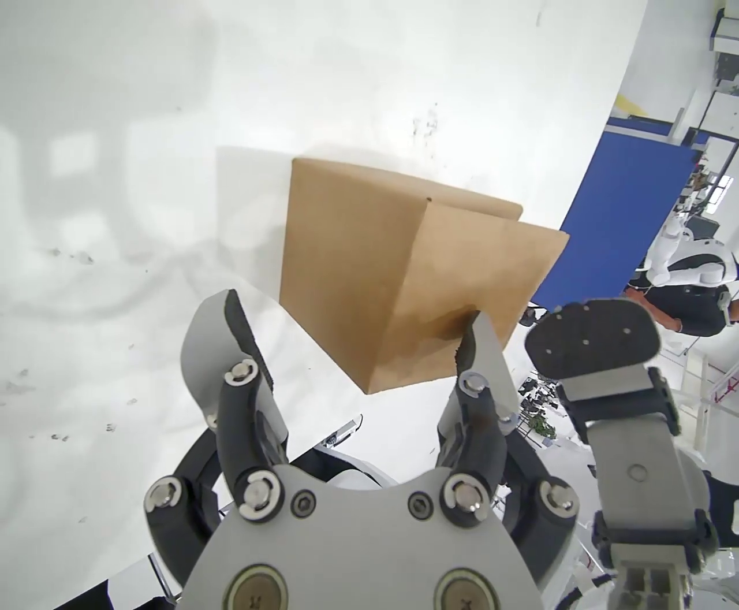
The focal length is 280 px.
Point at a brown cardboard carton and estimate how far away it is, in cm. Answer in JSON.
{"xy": [345, 260], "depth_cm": 11.0}
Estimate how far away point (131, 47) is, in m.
0.08
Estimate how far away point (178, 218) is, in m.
0.11
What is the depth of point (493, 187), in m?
0.26
